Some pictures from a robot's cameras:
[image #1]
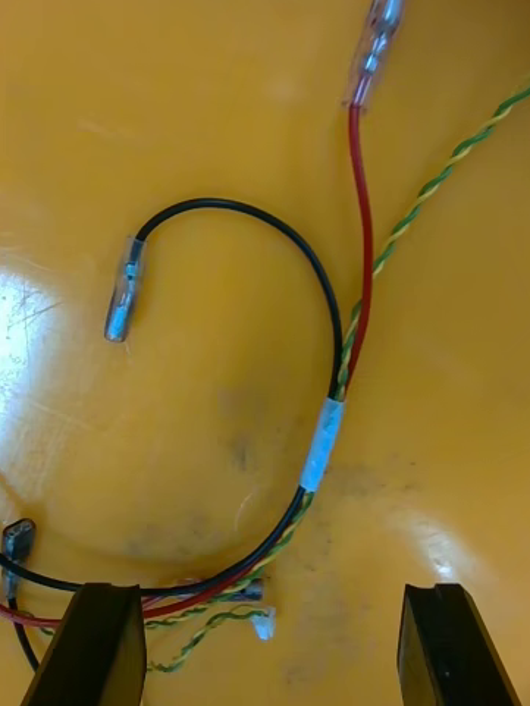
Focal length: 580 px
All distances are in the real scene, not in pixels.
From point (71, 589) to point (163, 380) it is 6 centimetres.
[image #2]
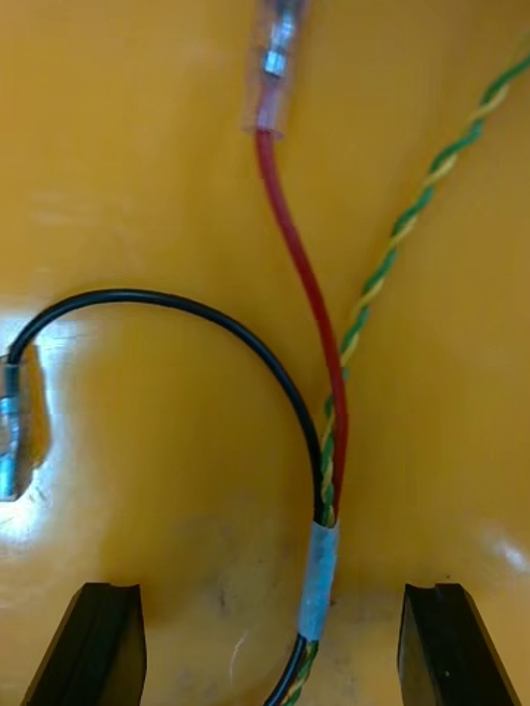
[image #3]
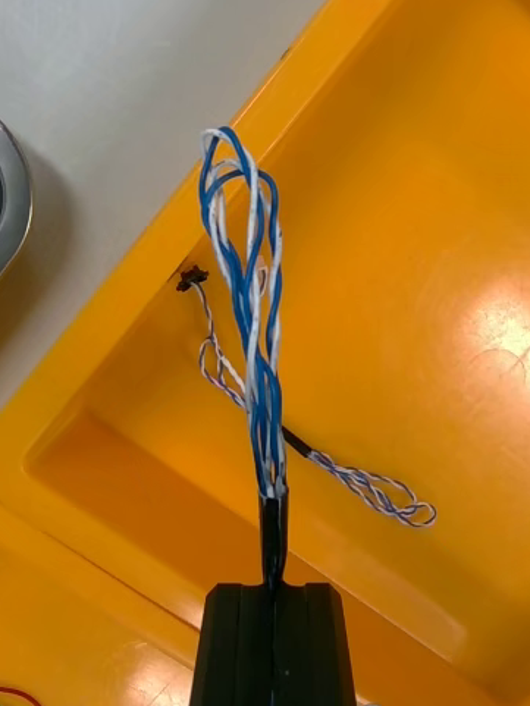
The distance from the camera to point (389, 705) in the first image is 17 centimetres.
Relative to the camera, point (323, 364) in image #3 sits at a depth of 28 centimetres.
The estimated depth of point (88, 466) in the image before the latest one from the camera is 10 centimetres.
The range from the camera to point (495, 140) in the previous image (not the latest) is 8 centimetres.
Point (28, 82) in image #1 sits 11 centimetres from the camera.
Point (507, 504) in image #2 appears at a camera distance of 10 centimetres.
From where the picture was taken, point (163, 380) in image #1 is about 13 centimetres away.
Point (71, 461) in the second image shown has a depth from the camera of 10 centimetres.
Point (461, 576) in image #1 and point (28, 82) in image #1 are 16 centimetres apart.
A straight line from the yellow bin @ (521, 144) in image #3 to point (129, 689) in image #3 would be 34 centimetres long.
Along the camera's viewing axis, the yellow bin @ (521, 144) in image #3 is 26 centimetres out.
